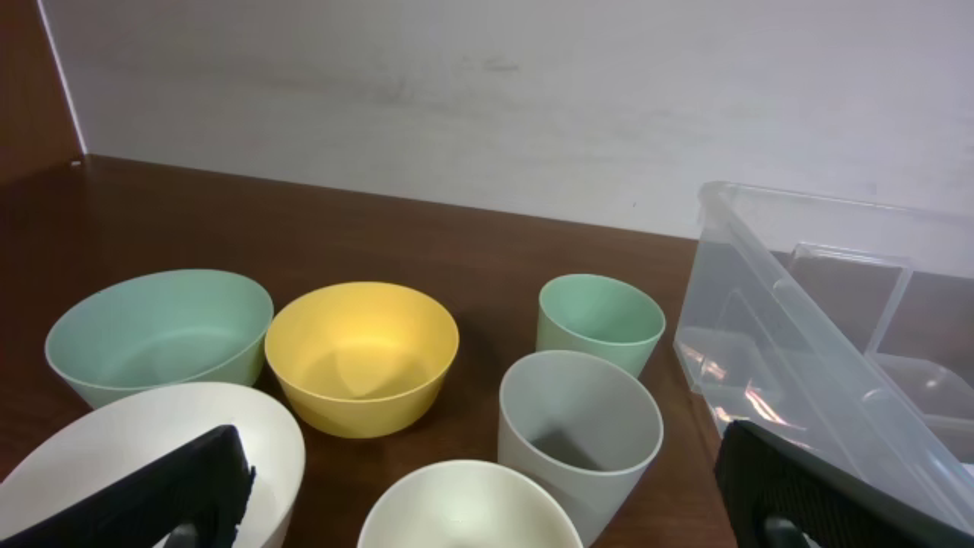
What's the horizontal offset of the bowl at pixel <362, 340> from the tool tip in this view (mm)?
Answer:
Left by 94 millimetres
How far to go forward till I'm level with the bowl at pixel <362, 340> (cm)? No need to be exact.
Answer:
Around 24 centimetres
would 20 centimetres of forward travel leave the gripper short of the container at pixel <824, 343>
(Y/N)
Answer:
N
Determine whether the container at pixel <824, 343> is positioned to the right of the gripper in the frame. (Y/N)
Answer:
Y
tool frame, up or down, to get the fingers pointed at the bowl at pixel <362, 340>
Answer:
Down
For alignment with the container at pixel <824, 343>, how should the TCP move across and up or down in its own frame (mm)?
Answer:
Right by 146 millimetres / down by 48 millimetres
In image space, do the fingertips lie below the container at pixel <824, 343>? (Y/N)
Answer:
Y
